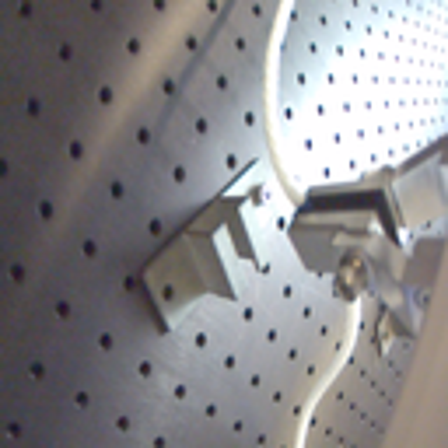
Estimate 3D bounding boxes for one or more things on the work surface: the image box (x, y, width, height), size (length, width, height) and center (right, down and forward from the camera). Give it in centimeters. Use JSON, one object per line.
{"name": "metal bracket", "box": [144, 161, 140, 168], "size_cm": [9.5, 3.9, 2.9], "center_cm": [0.7, 0.8, 19.3]}

